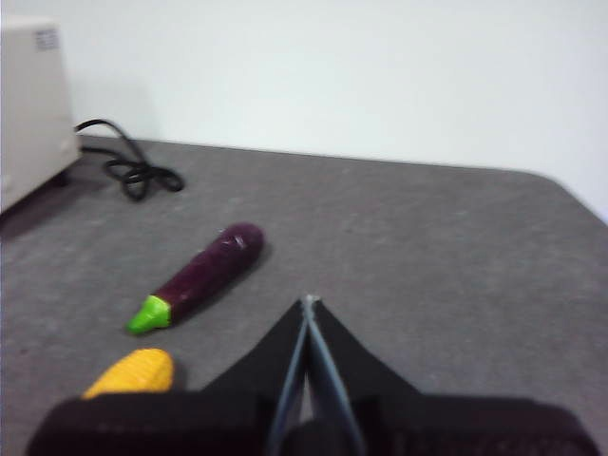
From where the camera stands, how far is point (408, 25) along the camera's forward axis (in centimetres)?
66.3

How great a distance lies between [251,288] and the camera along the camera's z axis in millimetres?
411

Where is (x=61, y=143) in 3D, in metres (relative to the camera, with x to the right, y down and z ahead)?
(-0.314, -0.104, 0.540)

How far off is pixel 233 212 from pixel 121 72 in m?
0.36

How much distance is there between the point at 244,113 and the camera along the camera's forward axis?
2.415ft

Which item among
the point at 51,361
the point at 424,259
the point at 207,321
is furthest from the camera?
the point at 424,259

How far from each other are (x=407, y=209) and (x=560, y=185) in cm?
32.0

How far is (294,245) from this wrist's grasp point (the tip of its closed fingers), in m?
0.35

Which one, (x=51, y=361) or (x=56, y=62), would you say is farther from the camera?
(x=56, y=62)

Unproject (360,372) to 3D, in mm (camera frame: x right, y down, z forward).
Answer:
(10, 29, 86)

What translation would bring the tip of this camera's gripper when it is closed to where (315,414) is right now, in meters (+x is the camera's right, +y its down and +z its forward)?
(0.001, 0.030, -0.007)

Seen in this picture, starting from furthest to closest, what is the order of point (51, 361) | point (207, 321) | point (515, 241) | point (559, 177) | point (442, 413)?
point (559, 177) > point (515, 241) > point (207, 321) > point (51, 361) > point (442, 413)

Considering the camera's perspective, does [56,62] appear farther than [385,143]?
No

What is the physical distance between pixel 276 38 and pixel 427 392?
1.874 ft

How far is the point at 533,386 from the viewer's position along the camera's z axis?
33.0cm

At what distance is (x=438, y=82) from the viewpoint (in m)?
0.70

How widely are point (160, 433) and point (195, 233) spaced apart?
0.46 meters

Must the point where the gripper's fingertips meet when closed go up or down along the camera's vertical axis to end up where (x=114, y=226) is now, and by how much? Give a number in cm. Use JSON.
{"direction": "up", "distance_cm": 2.6}

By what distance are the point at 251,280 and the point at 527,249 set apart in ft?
1.10

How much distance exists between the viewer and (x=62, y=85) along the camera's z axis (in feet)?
1.73

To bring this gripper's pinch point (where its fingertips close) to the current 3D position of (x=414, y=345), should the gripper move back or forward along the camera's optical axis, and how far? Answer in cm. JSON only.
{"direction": "forward", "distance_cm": 22.5}

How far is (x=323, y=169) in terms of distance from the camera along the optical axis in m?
0.71

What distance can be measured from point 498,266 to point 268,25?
490mm

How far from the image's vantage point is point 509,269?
47.6 cm

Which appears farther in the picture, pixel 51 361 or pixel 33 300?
pixel 33 300

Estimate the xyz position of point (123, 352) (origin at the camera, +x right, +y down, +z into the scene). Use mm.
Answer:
(-143, 96, 328)

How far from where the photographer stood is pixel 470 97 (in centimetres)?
70.6
